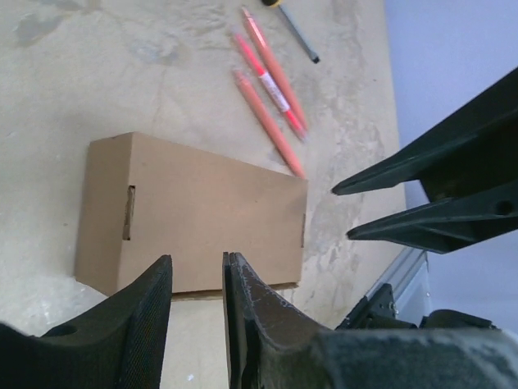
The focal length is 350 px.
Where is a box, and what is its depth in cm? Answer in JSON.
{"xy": [183, 203], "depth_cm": 22.0}
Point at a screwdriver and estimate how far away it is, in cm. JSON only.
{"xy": [298, 36], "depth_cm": 39.3}
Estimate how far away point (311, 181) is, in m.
0.418
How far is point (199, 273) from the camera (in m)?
0.230
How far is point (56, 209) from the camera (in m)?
0.216
